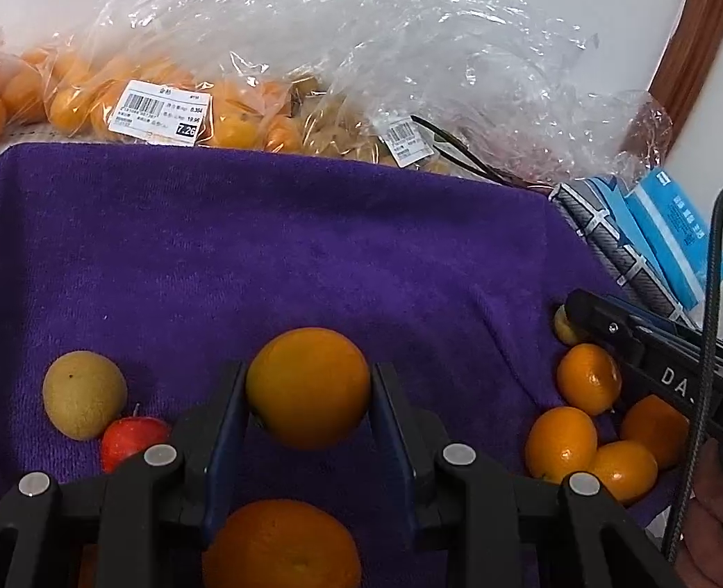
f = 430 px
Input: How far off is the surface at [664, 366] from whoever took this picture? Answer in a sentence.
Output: The surface at [664, 366] sits 13.0cm from the camera.
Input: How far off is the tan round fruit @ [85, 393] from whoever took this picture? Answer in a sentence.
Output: The tan round fruit @ [85, 393] sits 9.7cm from the camera.
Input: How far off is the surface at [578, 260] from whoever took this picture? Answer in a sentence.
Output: The surface at [578, 260] sits 25.5cm from the camera.
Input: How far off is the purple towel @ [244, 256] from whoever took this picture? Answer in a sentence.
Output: The purple towel @ [244, 256] sits 18.6cm from the camera.
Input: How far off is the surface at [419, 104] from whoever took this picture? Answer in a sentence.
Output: The surface at [419, 104] sits 28.8cm from the camera.
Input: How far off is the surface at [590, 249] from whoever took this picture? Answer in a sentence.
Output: The surface at [590, 249] sits 26.0cm from the camera.
